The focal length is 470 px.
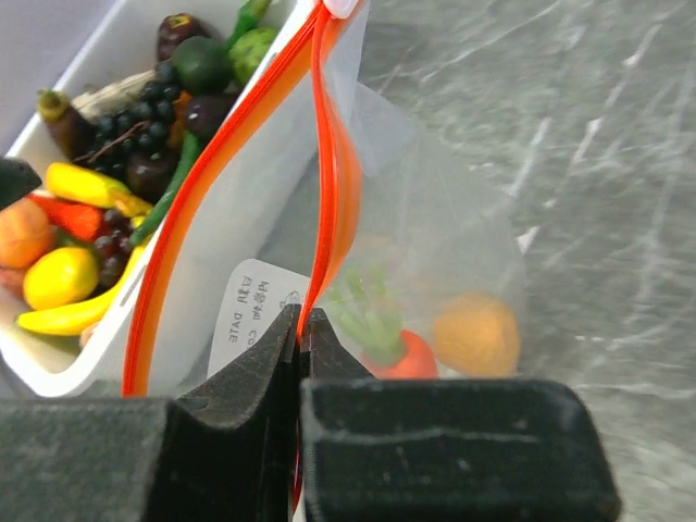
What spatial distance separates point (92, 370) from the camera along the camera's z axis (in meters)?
0.336

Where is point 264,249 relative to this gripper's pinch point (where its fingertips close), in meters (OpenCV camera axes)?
(-0.076, -0.030, 0.357)

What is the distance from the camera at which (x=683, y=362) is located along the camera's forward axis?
1.091ft

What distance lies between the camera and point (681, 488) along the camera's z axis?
307mm

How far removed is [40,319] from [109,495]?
46.8 cm

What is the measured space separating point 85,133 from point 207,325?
0.787 ft

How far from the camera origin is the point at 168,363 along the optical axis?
1.420ft

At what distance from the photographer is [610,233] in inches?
15.10

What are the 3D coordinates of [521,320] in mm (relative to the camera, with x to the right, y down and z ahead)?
(137, 47, 381)

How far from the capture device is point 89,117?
0.517 metres

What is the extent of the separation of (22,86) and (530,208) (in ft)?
1.859

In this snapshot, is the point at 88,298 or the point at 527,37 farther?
the point at 527,37

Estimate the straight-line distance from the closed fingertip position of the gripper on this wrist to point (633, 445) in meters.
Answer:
0.289

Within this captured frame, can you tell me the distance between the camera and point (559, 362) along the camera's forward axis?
36.1cm

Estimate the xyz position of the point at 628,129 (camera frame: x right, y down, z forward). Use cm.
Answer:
(23.8, -11.2, 41.2)

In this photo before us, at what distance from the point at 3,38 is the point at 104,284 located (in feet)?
0.993

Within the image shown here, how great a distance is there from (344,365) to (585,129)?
41.3cm

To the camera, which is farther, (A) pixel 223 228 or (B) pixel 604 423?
(A) pixel 223 228

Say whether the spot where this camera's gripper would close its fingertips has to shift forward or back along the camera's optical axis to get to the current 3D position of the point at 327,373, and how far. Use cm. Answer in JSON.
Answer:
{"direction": "back", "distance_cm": 5.6}

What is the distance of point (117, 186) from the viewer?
0.460 m

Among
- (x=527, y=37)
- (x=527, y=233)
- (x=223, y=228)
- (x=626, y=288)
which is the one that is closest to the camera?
(x=626, y=288)

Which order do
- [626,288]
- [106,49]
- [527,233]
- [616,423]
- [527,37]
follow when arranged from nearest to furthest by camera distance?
[616,423], [626,288], [527,233], [527,37], [106,49]

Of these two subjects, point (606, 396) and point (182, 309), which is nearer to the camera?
point (606, 396)

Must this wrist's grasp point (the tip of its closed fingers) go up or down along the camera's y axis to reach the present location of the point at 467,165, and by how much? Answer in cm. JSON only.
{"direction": "up", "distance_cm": 10.8}

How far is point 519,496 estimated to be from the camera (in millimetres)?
31

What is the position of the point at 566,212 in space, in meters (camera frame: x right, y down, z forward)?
(0.181, -0.040, 0.403)

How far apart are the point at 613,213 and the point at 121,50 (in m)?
0.574
